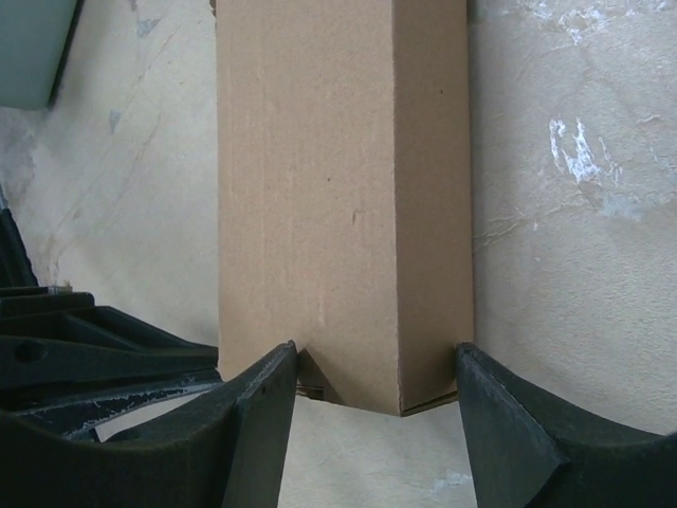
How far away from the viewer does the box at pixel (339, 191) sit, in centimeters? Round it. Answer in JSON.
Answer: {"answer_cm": 14}
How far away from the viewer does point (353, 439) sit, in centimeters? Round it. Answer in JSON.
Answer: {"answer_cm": 21}
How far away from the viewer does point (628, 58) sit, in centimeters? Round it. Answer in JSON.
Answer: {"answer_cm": 14}
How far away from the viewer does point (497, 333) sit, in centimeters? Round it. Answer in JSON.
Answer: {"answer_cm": 17}
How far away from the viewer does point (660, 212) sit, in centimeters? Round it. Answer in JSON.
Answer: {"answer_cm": 14}
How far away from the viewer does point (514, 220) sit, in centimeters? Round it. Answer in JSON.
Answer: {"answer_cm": 16}
